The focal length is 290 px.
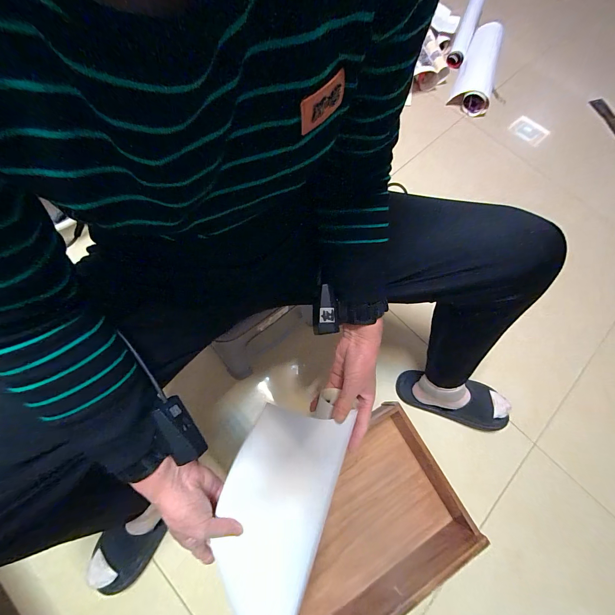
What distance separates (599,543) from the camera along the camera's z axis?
0.694m

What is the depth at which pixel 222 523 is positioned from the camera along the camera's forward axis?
36.0 cm

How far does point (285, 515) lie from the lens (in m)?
0.386

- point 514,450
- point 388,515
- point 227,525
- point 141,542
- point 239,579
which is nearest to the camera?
point 227,525

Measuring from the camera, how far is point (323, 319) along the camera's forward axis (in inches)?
15.76

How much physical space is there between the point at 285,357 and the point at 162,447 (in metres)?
0.502

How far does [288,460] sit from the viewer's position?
374mm

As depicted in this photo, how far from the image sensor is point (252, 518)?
1.246 feet

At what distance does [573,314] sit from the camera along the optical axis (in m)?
1.051

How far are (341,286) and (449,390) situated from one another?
0.435 metres

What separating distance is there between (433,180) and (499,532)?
1.255m

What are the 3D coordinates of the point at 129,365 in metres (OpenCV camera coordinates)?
(-0.196, 0.063, 0.324)

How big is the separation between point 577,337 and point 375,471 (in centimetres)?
81.3

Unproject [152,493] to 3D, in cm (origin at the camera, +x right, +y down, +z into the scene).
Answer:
(-17.0, 20.4, 32.2)

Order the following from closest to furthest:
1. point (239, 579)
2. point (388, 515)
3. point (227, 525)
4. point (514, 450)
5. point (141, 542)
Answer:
point (227, 525)
point (239, 579)
point (141, 542)
point (388, 515)
point (514, 450)

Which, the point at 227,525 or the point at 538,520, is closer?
the point at 227,525

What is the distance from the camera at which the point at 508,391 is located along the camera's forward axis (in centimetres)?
91.9

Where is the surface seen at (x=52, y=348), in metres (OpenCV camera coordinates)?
(-0.234, 0.037, 0.270)

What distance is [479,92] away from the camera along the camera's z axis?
43.46 inches

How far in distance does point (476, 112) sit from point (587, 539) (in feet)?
4.495

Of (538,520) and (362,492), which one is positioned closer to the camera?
(362,492)

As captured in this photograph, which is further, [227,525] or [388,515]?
[388,515]

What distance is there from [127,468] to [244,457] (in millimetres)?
130
